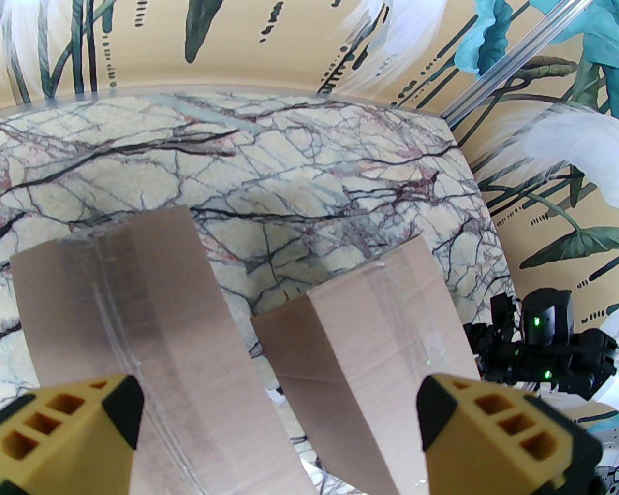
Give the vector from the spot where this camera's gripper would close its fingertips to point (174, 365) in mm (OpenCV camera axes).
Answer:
(-54, 25, 71)

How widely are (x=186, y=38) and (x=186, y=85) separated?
0.089 m

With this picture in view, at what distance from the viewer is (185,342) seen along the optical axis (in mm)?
171

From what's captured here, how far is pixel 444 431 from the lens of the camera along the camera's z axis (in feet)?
0.230

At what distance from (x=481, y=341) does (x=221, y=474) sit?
36.9 cm

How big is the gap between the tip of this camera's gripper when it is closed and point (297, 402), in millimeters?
255

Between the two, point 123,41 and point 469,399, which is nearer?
point 469,399

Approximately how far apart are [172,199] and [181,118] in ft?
0.434

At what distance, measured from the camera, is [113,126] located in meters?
0.380

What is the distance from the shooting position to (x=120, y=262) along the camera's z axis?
170mm

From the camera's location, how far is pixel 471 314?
1.642 feet

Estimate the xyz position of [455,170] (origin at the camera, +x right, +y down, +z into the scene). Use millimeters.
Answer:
(394, -152, 639)

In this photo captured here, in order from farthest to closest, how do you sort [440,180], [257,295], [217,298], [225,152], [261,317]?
[440,180] → [225,152] → [257,295] → [261,317] → [217,298]

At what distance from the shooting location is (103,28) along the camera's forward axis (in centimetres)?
30.4

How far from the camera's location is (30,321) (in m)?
0.137

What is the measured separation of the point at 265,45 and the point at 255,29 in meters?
0.039

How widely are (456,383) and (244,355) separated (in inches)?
5.29

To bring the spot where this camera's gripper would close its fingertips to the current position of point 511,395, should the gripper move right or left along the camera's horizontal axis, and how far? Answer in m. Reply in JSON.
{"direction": "right", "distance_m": 0.068}

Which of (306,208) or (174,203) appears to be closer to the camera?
(174,203)

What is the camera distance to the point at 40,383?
5.04 inches

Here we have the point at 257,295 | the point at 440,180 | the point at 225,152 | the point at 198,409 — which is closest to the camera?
the point at 198,409

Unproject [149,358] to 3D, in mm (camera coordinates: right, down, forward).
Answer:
(-72, 67, 158)

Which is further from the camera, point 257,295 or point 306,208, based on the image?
point 306,208

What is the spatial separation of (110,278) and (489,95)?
86.8 centimetres

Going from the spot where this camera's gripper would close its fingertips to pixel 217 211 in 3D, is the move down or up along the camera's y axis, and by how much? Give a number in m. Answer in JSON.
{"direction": "up", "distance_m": 0.079}

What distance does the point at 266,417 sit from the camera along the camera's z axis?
17.4 centimetres

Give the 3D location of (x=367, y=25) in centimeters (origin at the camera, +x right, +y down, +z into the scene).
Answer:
(14.2, -34.9, 42.9)
